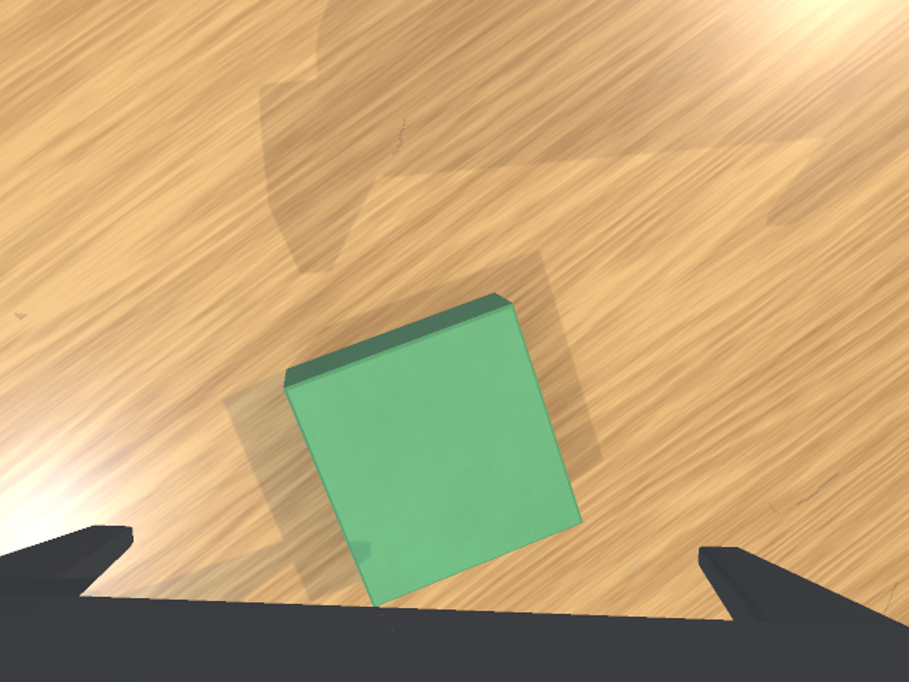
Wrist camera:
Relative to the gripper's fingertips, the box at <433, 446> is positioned 0.0 inches right, 0.0 inches up and 2.5 inches forward.
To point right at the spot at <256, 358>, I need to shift 1.9 inches left and 0.9 inches up.
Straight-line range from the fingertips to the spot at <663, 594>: 5.6 inches.
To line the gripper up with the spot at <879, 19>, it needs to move 5.0 inches right.
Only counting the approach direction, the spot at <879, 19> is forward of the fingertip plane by 4.1 inches.
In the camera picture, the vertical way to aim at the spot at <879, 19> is up.
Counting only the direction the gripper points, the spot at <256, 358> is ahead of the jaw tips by 2.9 inches.
